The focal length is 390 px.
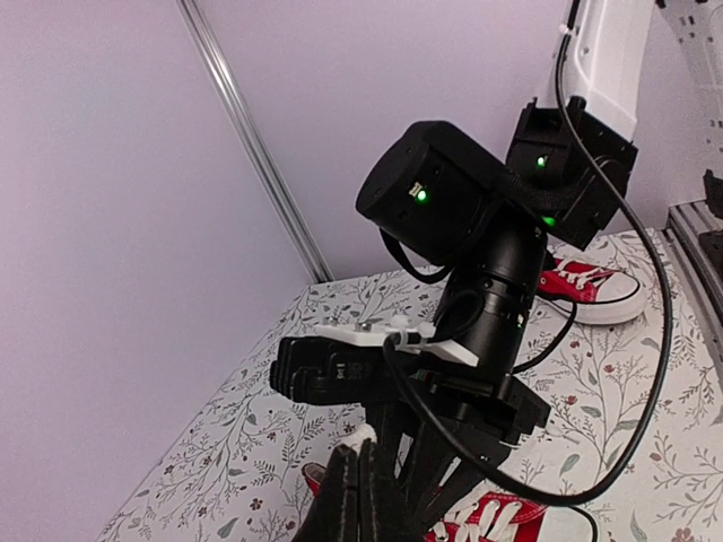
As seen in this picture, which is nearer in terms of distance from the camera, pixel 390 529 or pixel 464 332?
pixel 390 529

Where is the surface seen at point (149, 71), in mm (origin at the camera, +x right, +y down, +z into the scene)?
(-377, -352, 568)

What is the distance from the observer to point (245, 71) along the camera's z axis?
2.281 feet

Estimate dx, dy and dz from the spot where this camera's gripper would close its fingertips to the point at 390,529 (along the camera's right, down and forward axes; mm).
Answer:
(5, -5, -36)

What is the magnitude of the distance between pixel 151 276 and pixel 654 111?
0.842 metres

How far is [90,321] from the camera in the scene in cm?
45.2

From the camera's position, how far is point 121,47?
0.517 m

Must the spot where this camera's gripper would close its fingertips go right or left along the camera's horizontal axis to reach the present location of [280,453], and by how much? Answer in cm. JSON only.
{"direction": "left", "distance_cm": 9.5}

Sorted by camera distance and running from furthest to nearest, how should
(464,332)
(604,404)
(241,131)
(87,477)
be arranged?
(241,131), (87,477), (604,404), (464,332)

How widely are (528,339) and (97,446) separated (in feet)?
1.961

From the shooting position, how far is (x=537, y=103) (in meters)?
0.238

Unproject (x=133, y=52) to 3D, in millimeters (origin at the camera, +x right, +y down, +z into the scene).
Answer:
(-403, -384, 539)

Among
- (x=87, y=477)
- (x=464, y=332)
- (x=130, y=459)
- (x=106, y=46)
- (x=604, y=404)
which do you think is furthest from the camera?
(x=106, y=46)

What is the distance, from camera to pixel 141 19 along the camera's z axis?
0.549 metres

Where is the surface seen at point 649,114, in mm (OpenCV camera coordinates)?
(460, -239, 456)

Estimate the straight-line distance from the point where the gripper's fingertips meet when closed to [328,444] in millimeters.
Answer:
361

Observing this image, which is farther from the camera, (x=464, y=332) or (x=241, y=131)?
(x=241, y=131)

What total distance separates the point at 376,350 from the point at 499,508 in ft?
0.610

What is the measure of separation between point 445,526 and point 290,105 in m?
0.714

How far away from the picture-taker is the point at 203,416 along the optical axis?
56.1 cm

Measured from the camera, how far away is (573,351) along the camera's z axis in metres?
0.378

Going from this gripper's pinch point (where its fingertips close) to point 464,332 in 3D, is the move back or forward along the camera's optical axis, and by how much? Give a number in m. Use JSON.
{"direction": "forward", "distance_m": 0.106}

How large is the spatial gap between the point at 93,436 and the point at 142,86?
57.3 cm

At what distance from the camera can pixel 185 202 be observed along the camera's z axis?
2.042ft

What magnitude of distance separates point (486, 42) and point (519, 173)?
0.404 metres

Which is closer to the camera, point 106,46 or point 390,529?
point 390,529

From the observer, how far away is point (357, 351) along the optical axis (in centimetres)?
14.6
